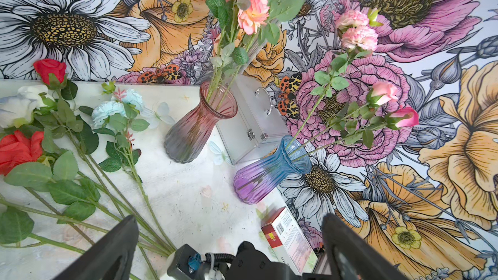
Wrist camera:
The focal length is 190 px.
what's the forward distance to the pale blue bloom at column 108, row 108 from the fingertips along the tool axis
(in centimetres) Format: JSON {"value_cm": 32.5}
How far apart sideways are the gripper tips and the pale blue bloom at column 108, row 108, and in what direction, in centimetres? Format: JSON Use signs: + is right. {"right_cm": -27.7}
